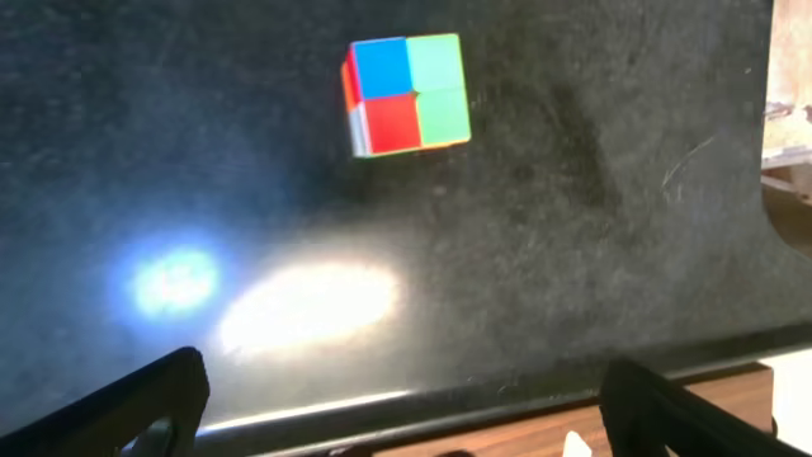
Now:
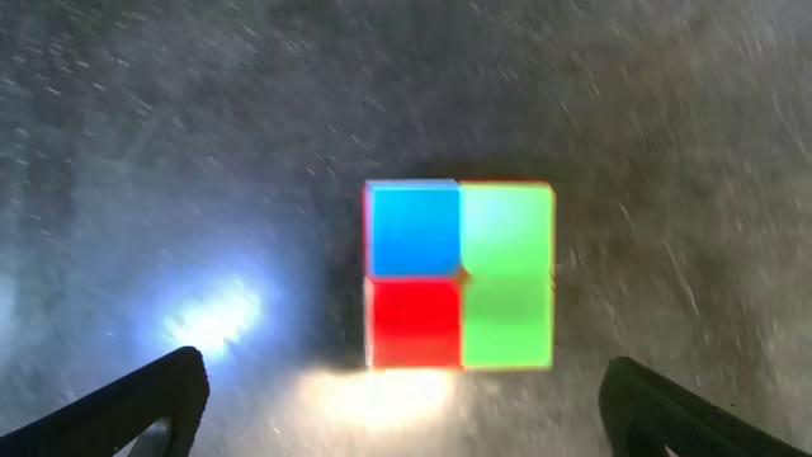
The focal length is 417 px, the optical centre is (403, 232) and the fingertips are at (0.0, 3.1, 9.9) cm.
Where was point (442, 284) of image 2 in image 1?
[403, 96]
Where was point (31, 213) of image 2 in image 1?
[92, 114]
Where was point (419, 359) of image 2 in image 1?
[396, 145]
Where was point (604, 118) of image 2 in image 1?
[486, 2]
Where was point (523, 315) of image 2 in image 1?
[451, 110]
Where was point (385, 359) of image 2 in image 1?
[377, 146]
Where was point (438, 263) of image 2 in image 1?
[399, 85]
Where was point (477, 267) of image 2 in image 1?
[421, 86]
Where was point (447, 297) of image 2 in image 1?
[407, 104]
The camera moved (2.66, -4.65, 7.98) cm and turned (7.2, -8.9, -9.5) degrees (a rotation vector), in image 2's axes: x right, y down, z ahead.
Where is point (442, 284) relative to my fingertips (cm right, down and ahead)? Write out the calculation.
Match in image 1: (403, 96)
Lens distortion: small
Without the rotation = (403, 96) rotated by (-7.2, 8.9, 9.5) degrees = (485, 157)
Parallax in y = 157 − 284 = -127 px
Pixels from centre = 157 − 232 = -75 px
Depth = (focal length × move down − pixels from centre × move ahead) ÷ parallax = (417 × (-4.65) − (-75) × 7.98) ÷ (-127) = (-1939.05 − (-598.5)) ÷ (-127) = -1340.55 ÷ (-127) = 10.6 cm
Right of the camera = (x − centre x) × depth ÷ focal length = (442 − 403) × 10.6 ÷ 417 = 1.0 cm
Down from the camera = (y − centre y) × depth ÷ focal length = (284 − 232) × 10.6 ÷ 417 = 1.3 cm
Offset = (right, down, depth) − fingertips = (1.0, 1.3, 10.6) − (0.0, 3.1, 9.9) = (1.0, -1.8, 0.7) cm
Between the fingers? maybe
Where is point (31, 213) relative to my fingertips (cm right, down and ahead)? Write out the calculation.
Match in image 1: (92, 114)
Lens distortion: small
Without the rotation = (92, 114) rotated by (-7.2, 8.9, 9.5) degrees = (207, 138)
Parallax in x = 207 − 31 = 176 px
Pixels from centre = 207 − 403 = -196 px
Depth = (focal length × move right − pixels from centre × move ahead) ÷ parallax = (417 × 2.66 − (-196) × 7.98) ÷ 176 = (1109.22 − (-1564.08)) ÷ 176 = 2673.3 ÷ 176 = 15.2 cm
Right of the camera = (x − centre x) × depth ÷ focal length = (31 − 403) × 15.2 ÷ 417 = -13.6 cm
Down from the camera = (y − centre y) × depth ÷ focal length = (213 − 232) × 15.2 ÷ 417 = -0.7 cm
Offset = (right, down, depth) − fingertips = (-13.6, -0.7, 15.2) − (0.0, 3.1, 9.9) = (-13.6, -3.8, 5.3) cm
Between the fingers? no
